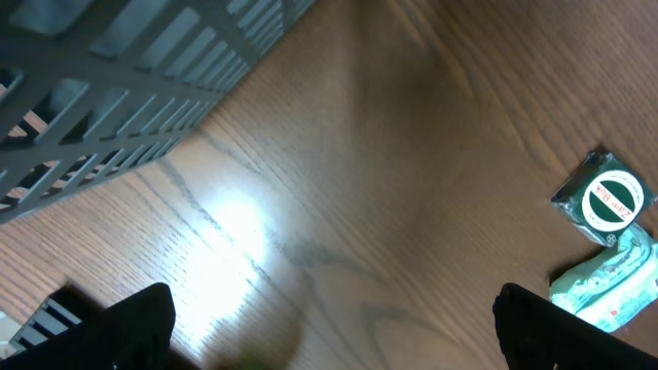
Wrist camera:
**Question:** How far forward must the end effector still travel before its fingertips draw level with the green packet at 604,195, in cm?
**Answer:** Around 19.3 cm

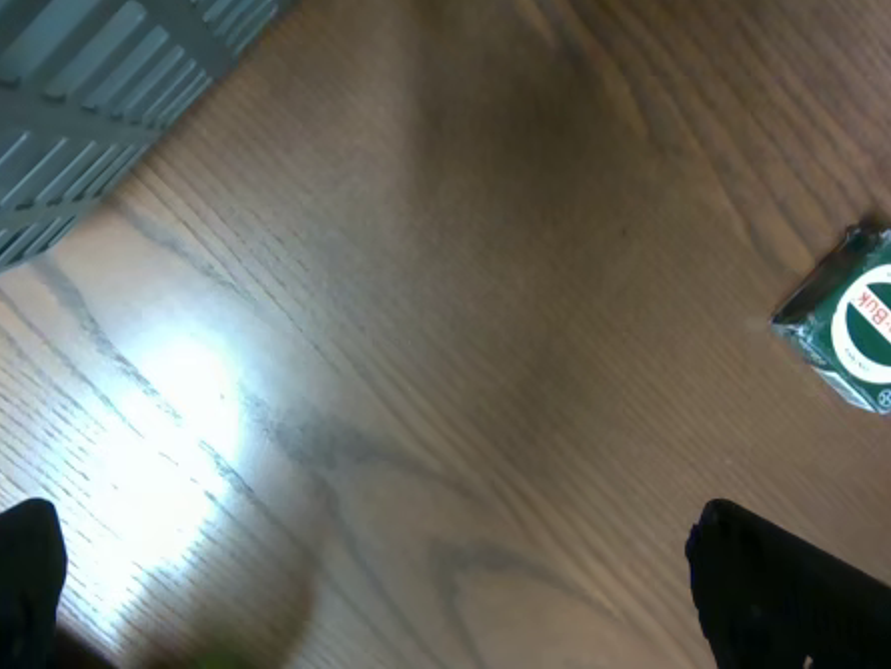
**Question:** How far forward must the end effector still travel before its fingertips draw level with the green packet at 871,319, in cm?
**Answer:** Around 19.9 cm

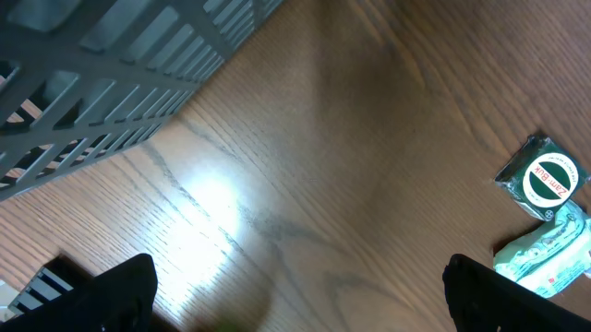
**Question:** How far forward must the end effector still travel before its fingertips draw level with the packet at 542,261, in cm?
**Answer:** Around 15.9 cm

